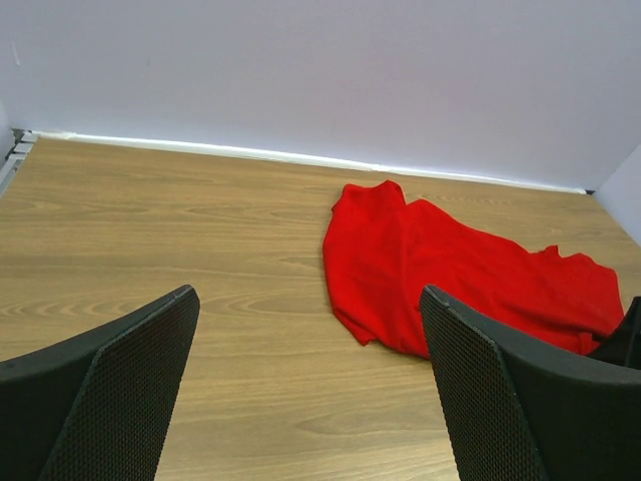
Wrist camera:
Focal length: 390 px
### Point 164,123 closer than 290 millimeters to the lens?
No

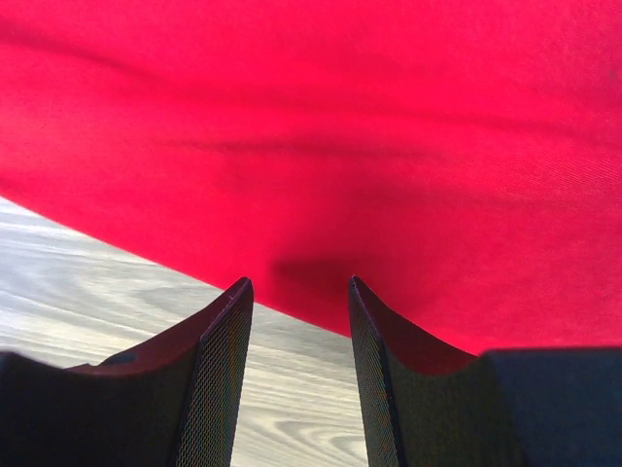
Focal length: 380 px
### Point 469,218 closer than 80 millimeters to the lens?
No

